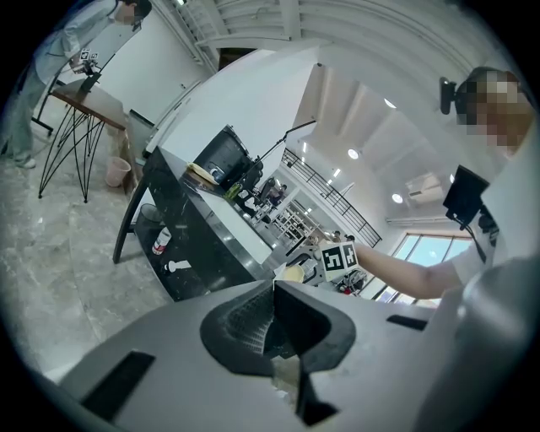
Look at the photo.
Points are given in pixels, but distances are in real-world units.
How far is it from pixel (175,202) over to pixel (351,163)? Close to 6.74 m.
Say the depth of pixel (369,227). It's about 5.80 m away.
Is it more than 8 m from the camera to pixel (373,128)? no
